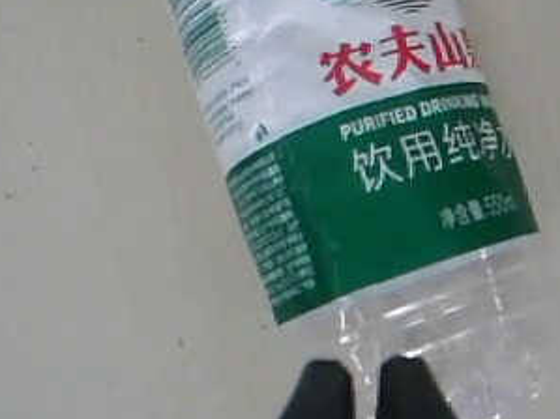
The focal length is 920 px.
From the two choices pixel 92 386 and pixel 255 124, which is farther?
pixel 92 386

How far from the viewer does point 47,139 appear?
0.888 ft

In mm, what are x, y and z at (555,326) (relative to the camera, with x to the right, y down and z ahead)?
(73, 31, 239)

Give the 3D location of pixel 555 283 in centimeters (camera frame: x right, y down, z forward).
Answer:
(7.3, 2.0, 24.1)

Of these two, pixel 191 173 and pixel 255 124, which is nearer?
pixel 255 124

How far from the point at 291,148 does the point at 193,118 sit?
7.9cm

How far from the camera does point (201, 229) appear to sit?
0.853 feet

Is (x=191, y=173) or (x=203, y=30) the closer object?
(x=203, y=30)

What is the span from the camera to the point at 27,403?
263 mm

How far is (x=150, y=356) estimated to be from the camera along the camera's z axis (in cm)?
25.8

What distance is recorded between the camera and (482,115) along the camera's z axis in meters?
0.197

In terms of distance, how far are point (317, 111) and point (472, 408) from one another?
0.099 metres

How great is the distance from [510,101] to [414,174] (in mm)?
75

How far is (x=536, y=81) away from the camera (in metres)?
0.247

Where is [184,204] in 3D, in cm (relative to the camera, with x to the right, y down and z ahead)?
(-2.6, -0.1, 26.1)

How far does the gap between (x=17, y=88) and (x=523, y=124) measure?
14.4cm

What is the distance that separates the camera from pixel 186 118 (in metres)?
0.264

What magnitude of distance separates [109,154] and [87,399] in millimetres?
67

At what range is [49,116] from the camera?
0.890 feet

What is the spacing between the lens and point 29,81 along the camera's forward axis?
274 mm
